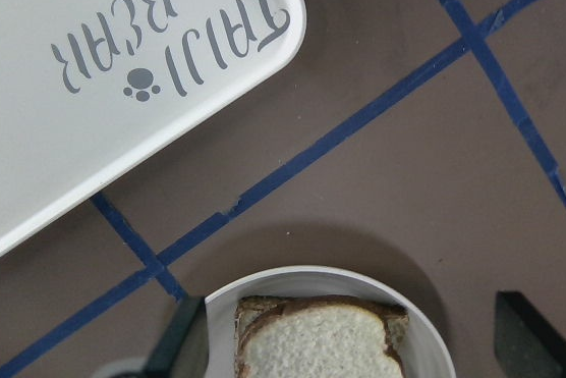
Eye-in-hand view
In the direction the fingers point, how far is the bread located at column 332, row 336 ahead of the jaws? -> 124 mm.
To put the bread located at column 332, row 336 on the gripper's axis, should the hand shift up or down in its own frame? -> Down.
